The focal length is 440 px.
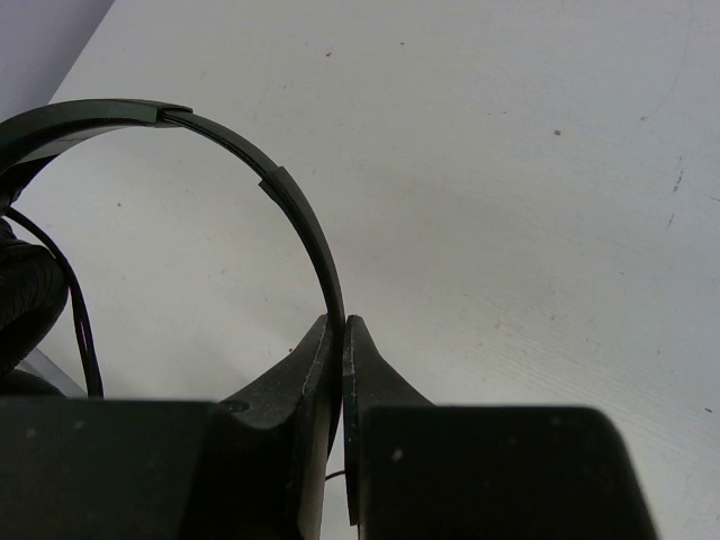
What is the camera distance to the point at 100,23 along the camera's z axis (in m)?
0.71

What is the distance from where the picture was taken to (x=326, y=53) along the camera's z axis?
535mm

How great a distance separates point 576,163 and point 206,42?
510 mm

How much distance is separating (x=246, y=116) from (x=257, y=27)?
0.14 meters

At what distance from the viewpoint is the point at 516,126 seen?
43.6 centimetres

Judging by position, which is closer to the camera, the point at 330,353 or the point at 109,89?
the point at 330,353

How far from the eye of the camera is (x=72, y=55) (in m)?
0.70

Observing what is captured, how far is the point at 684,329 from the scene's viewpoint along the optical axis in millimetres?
349

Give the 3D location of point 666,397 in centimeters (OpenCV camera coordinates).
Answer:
(23.9, 9.5, 34.0)

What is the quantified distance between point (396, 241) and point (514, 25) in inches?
10.55

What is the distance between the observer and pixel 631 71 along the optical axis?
41.5cm

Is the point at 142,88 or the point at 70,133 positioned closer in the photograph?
the point at 70,133

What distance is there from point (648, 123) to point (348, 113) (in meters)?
0.30

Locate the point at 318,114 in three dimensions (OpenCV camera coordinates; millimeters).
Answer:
(-48, -190, 514)

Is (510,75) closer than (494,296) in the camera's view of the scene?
No

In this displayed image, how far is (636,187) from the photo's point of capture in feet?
1.27

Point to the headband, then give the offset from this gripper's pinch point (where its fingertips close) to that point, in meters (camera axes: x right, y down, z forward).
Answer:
(288,197), offset (-0.013, -0.038, -0.028)

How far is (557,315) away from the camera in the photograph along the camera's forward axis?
0.38 metres
